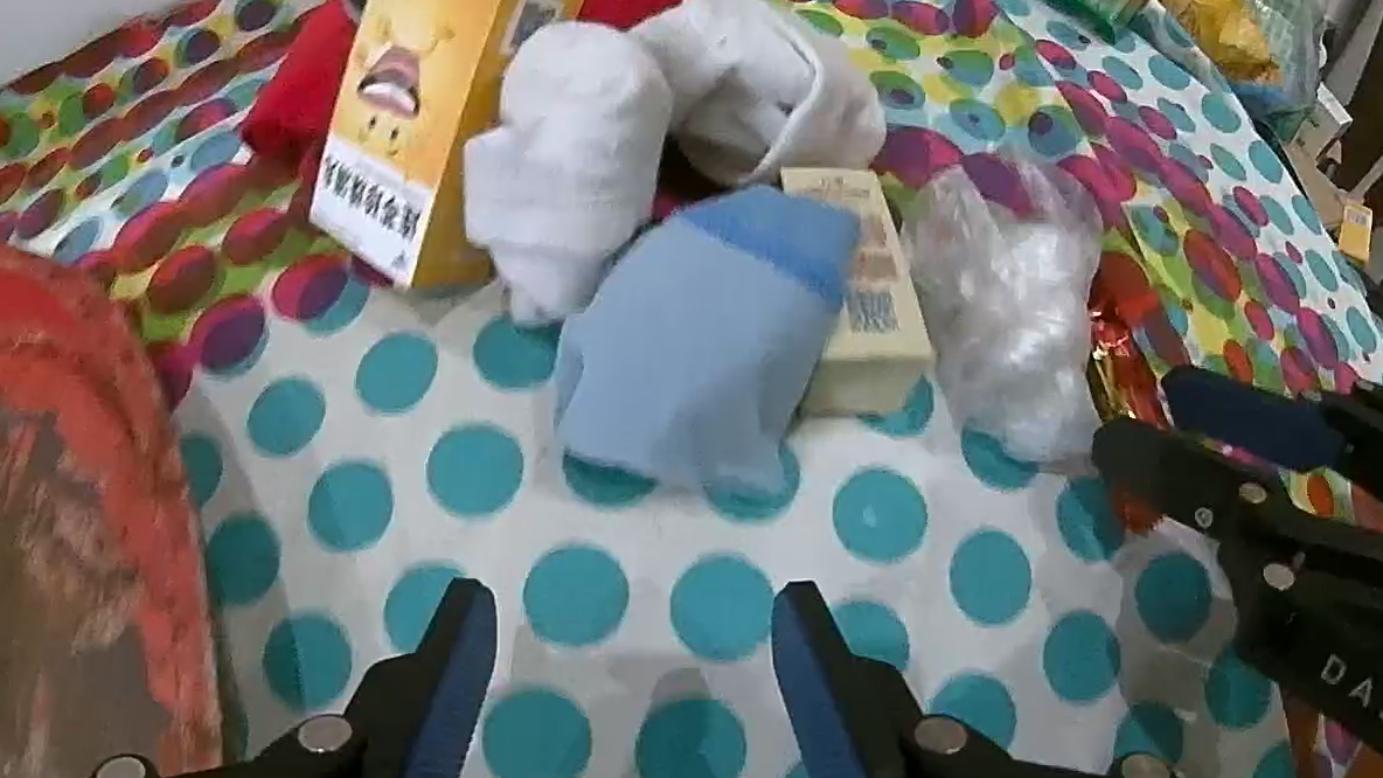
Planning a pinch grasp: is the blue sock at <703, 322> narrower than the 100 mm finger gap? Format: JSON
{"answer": true}
